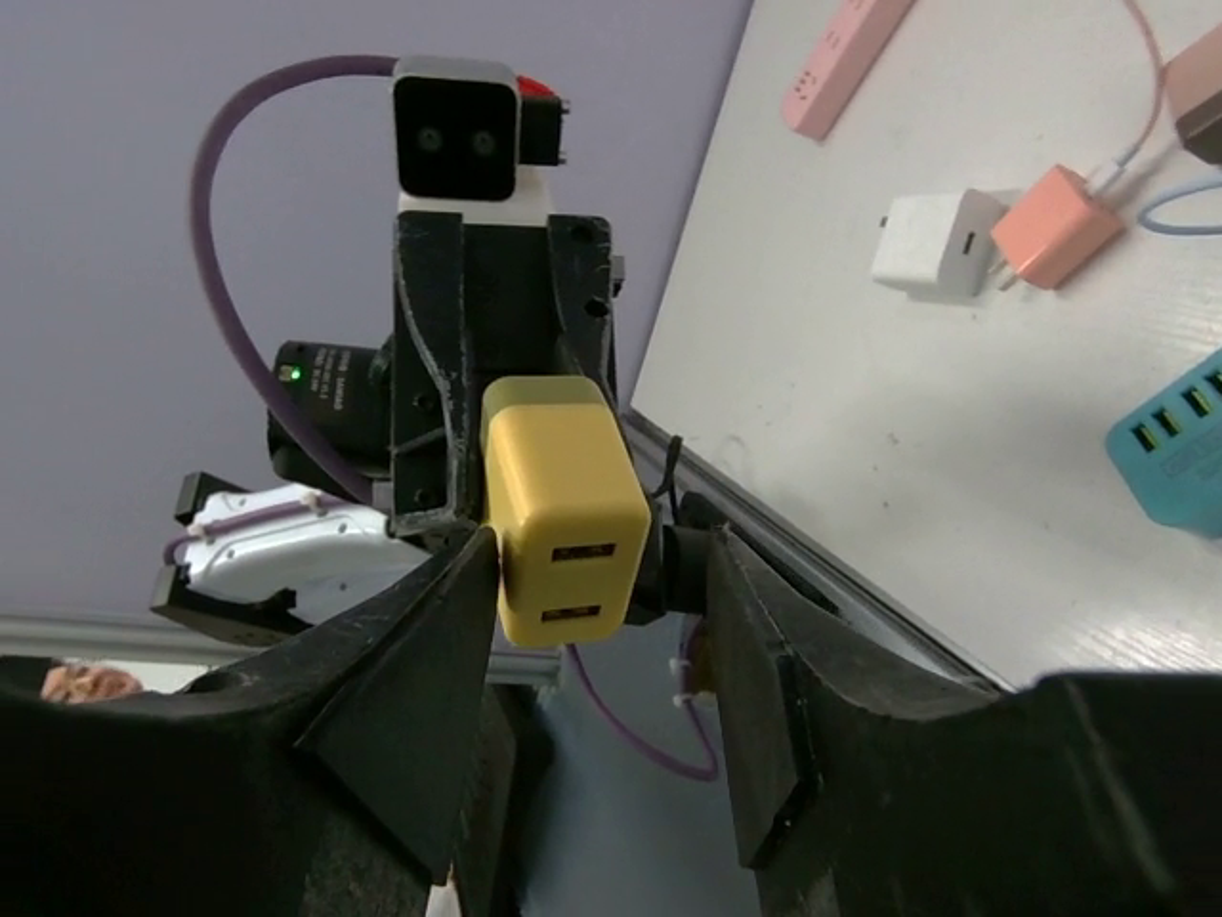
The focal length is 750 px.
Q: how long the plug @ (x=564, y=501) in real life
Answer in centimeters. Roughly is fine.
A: 6 cm
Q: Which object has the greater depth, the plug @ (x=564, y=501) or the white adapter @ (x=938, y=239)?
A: The white adapter
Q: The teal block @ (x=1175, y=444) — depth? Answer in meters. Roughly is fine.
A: 0.28 m
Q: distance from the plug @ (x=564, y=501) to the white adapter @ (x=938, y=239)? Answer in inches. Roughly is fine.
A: 14 in
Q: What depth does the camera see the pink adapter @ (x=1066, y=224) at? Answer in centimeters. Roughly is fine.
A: 34 cm
